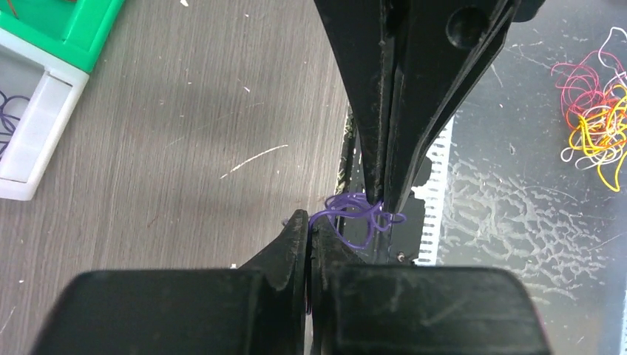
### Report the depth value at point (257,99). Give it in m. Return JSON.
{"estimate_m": 0.342}

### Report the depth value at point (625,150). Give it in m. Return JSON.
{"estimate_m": 0.466}

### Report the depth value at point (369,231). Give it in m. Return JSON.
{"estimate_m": 0.373}

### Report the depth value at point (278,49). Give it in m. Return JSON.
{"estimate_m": 0.347}

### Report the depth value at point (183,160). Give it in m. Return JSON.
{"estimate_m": 0.324}

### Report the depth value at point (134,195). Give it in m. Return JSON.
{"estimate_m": 0.313}

